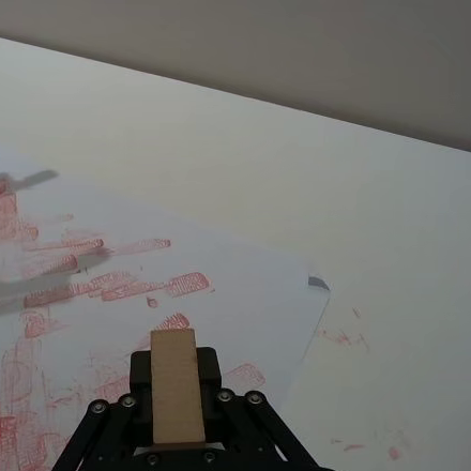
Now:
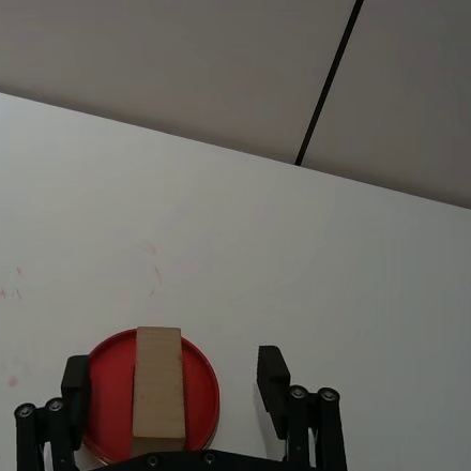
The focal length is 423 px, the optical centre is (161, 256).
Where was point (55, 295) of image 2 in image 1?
[406, 352]
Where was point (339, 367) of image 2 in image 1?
out of view
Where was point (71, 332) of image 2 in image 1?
[439, 401]
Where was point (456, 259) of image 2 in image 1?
out of view
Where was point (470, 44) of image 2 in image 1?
out of view
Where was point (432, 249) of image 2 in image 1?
out of view
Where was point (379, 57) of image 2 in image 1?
out of view
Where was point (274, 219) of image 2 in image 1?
out of view
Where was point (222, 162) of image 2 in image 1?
out of view
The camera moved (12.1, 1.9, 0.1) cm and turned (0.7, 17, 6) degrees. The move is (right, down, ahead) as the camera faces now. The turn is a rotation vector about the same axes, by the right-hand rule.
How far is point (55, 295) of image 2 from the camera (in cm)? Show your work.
Same point in image 1: (406, 352)
Lens distortion: small
Without the rotation = (406, 352) rotated by (-0.7, -17, -6) degrees = (267, 329)
Disparity in x = 267 - 55 = 212 px
Pixels from centre = 267 - 161 = 106 px
Depth = (focal length * move right - pixels from centre * move ahead) / disparity = (423 * 12.1 - 106 * 0.1) / 212 = (5118.3 - 10.6) / 212 = 5107.7 / 212 = 24.1 cm
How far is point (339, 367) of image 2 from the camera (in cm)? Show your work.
Same point in image 1: out of view, so can't triangulate
Depth by eye ~ 22.0 cm
